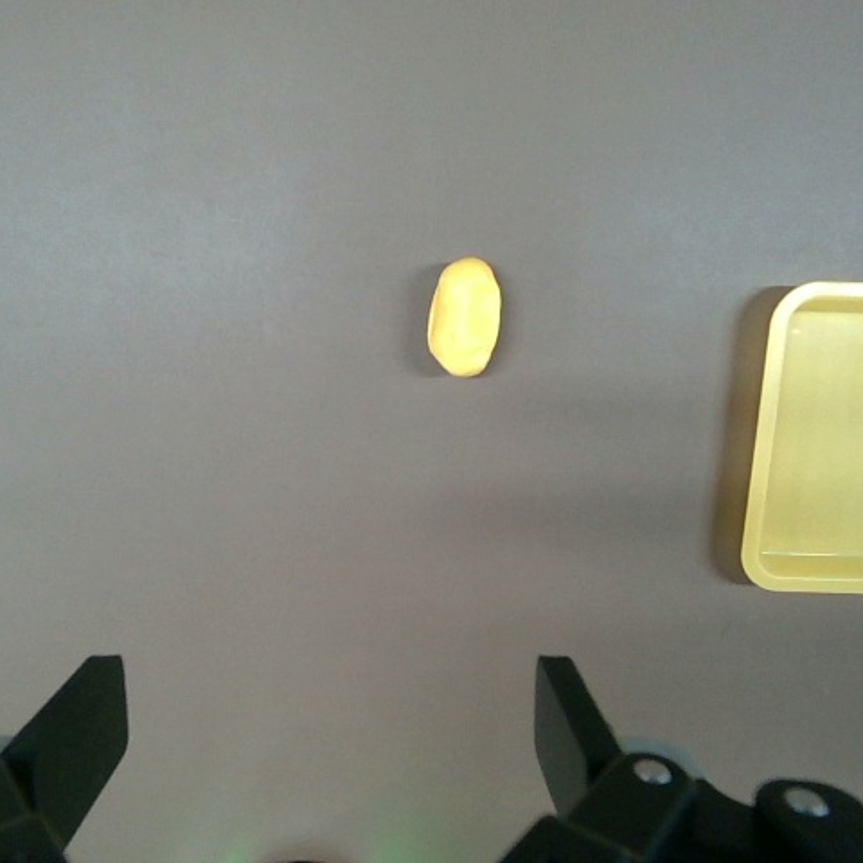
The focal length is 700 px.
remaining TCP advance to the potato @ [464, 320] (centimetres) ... 39
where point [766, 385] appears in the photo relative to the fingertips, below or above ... above
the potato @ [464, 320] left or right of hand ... right
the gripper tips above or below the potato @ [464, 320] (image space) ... below
